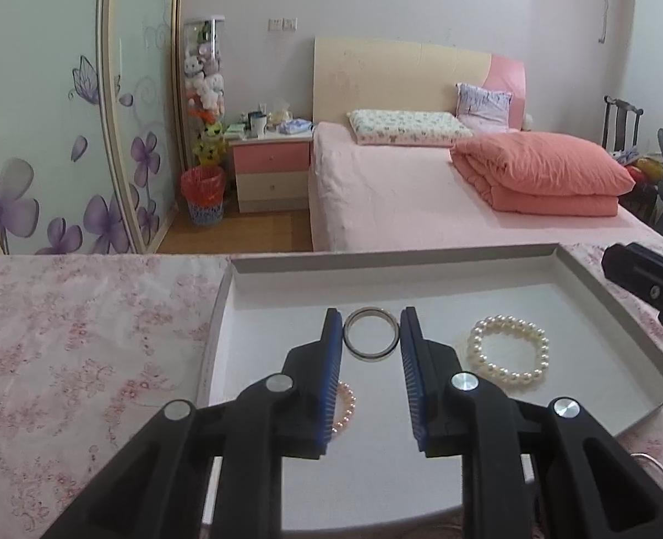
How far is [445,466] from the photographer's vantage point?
0.532 feet

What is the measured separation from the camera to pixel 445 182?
1.277 m

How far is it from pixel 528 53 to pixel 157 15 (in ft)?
8.019

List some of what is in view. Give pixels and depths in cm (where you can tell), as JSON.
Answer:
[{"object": "silver ring", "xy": [371, 341]}, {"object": "grey tray", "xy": [621, 312], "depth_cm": 21.0}, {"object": "pink floral cloth", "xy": [70, 345]}, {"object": "silver bangle", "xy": [648, 464]}, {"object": "white pearl bracelet", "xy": [509, 353]}, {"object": "pink bead bracelet", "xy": [348, 409]}]

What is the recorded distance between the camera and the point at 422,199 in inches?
44.91

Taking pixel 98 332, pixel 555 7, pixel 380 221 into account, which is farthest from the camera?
pixel 555 7

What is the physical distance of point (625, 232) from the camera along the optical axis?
0.948 metres

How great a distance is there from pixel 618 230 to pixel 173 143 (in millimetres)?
2370

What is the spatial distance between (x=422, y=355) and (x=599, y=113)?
3.267 metres

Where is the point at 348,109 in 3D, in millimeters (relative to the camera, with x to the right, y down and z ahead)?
(89, -963, 1893)

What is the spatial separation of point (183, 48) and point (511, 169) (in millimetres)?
1872

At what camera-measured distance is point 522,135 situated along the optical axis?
3.725ft

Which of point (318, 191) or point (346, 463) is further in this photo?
point (318, 191)

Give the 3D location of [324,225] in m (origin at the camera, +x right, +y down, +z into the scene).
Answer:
(-0.024, -0.146, 1.132)

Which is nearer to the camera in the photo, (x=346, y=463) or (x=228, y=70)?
(x=346, y=463)

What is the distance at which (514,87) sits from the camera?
183.1cm

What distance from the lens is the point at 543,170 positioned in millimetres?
968

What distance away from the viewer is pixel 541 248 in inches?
11.61
